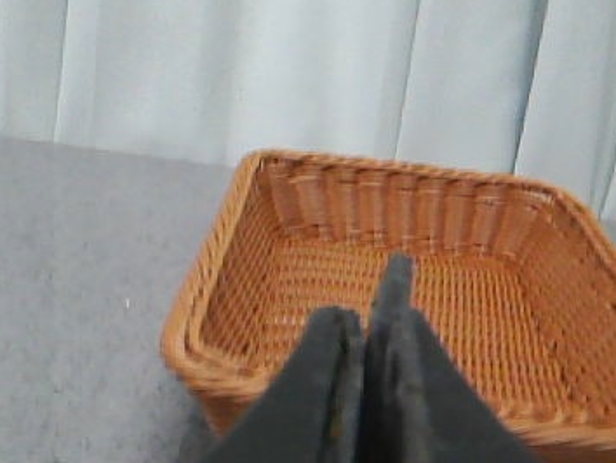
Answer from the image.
<question>For the spot at pixel (x=434, y=197) and the brown wicker basket at (x=609, y=397), whose distance to the camera is larger?</question>
<answer>the spot at pixel (x=434, y=197)</answer>
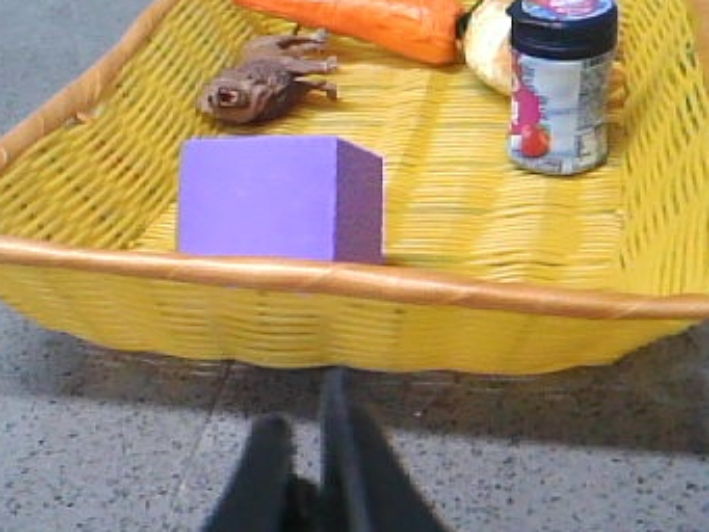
<question>For the dark-lidded jar at (x=558, y=80) and the spot at pixel (x=437, y=294), whose distance to the camera is larger?</question>
<answer>the dark-lidded jar at (x=558, y=80)</answer>
